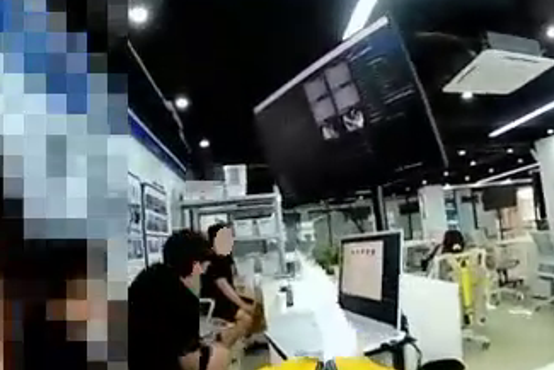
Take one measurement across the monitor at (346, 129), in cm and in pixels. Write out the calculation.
Real size ≈ 34.9 cm
Opposite edges: (320, 60), (369, 187)
Apparent size = sqrt((369 - 320)^2 + (187 - 60)^2) = 136 px
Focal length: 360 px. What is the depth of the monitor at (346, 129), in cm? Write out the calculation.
Distance = focal length * real size / apparent size = 360 * 34.9 / 136 = 92.4 cm
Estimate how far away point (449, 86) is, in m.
3.391
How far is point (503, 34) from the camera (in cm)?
272.4
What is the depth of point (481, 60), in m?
2.838
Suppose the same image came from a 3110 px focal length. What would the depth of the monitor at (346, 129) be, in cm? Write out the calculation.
Distance = focal length * real size / apparent size = 3110 * 34.9 / 136 = 798.1 cm
